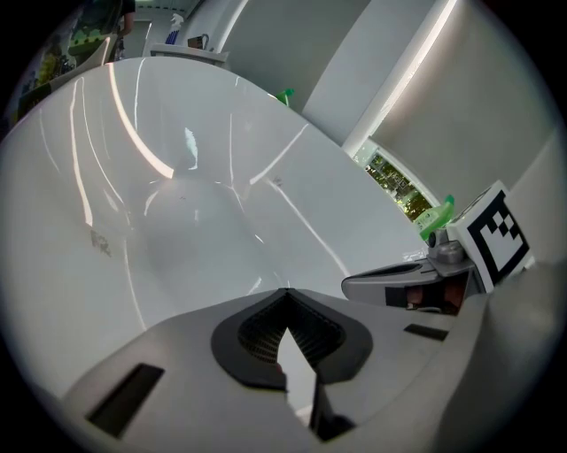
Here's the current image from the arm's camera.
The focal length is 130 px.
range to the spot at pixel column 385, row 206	10.6 inches
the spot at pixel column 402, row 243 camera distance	9.8 inches
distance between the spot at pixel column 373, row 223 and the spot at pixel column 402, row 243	3.4 inches
